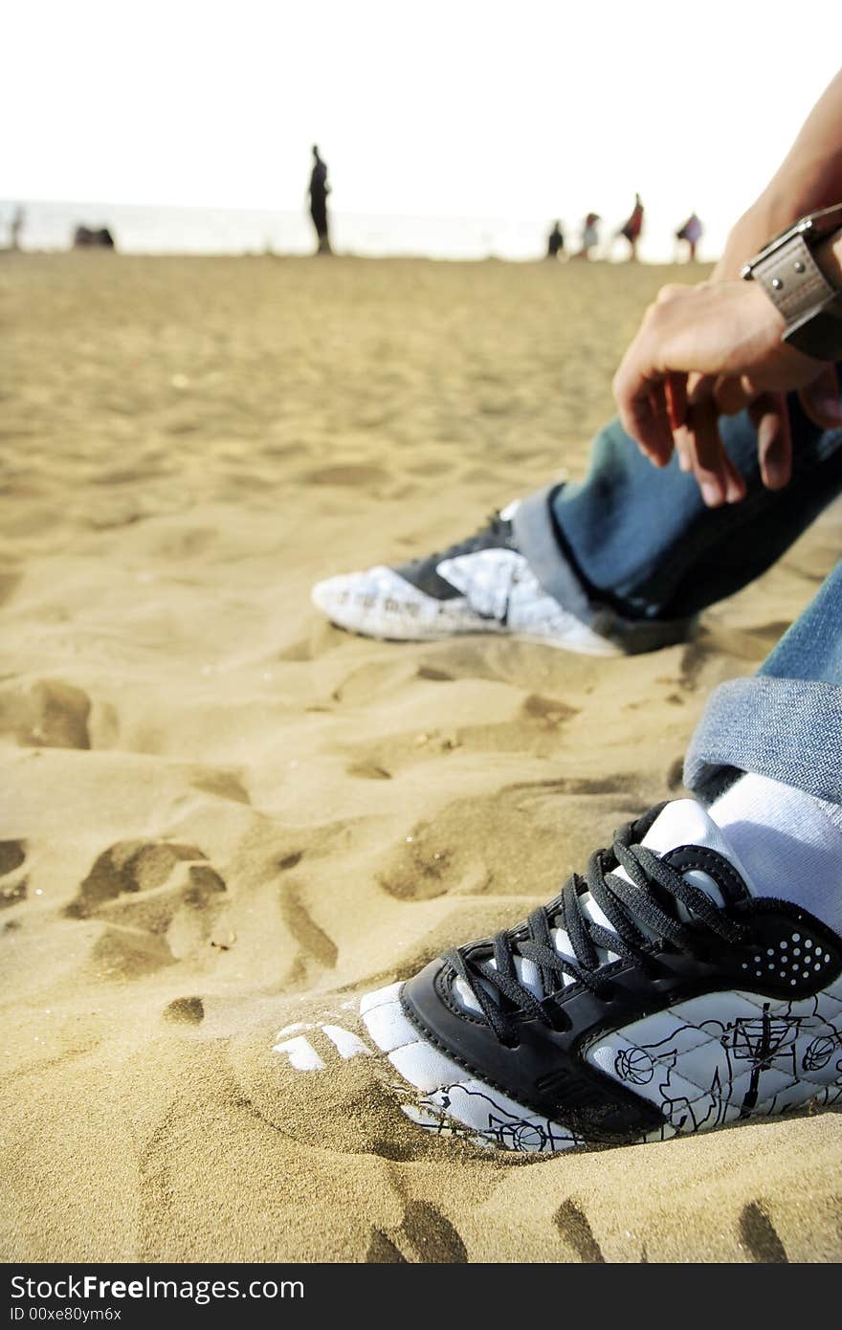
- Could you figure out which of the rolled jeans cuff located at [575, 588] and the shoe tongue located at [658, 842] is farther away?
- The rolled jeans cuff.
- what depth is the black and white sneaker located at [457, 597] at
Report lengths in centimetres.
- 131 centimetres.
